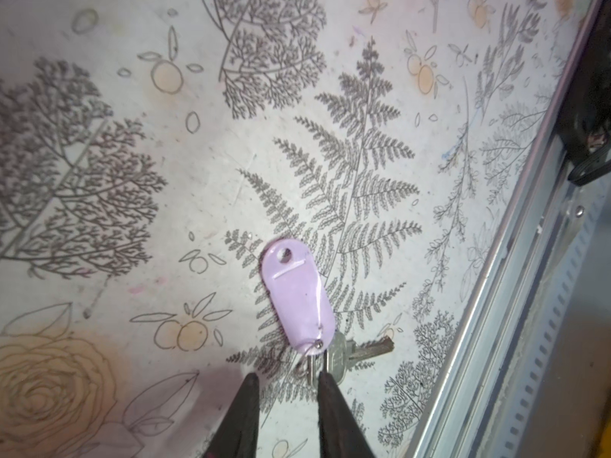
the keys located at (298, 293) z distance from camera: 11 cm
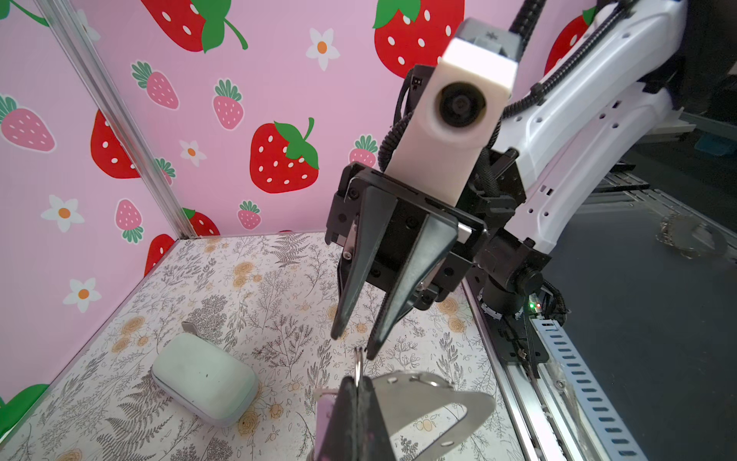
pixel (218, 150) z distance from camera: 63 cm
